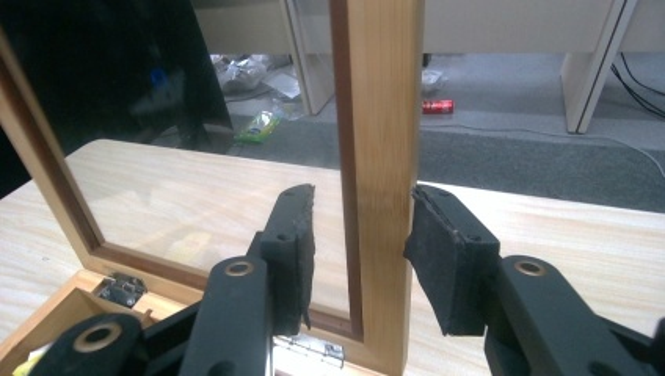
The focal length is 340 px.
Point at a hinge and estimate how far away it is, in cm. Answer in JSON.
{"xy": [123, 290], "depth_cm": 22.1}
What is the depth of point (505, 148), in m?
1.369
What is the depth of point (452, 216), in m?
0.082
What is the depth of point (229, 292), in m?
0.060
